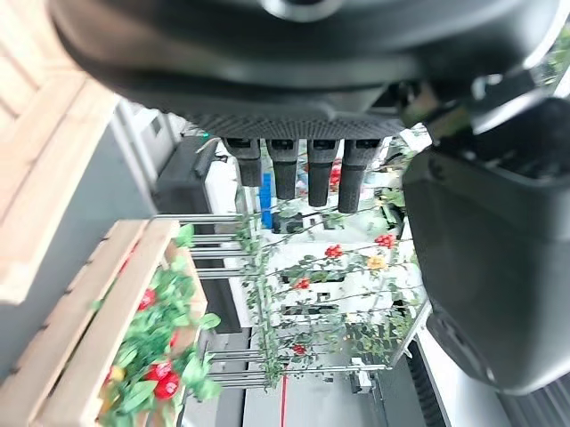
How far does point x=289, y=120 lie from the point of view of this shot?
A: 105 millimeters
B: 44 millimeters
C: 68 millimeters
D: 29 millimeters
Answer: C
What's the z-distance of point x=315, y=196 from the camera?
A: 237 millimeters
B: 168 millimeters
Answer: B
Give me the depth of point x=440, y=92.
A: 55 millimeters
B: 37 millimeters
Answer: A
